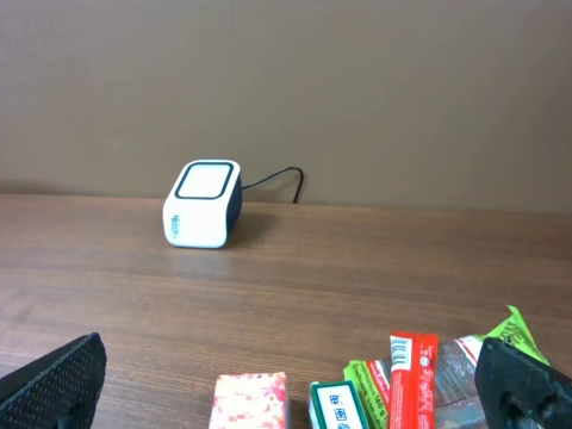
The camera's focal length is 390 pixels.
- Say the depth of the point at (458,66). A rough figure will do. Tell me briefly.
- Maybe 51 cm.
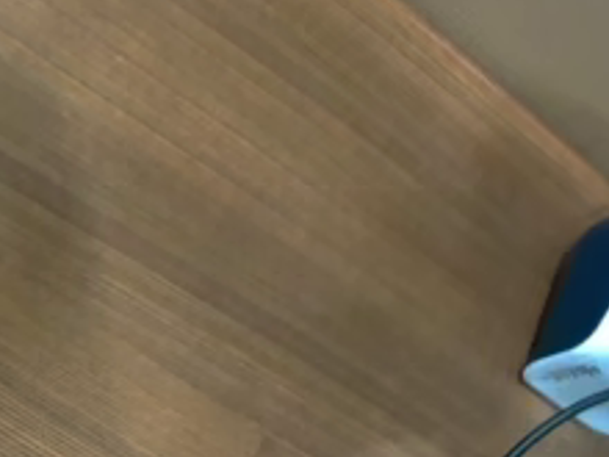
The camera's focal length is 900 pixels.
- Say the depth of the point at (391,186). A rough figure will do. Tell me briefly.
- Maybe 55 cm.
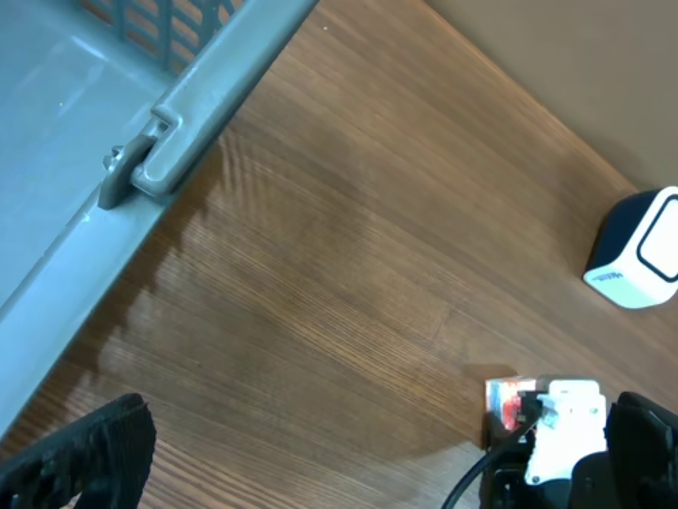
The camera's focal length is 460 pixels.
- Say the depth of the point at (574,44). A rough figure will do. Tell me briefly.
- Maybe 45 cm.
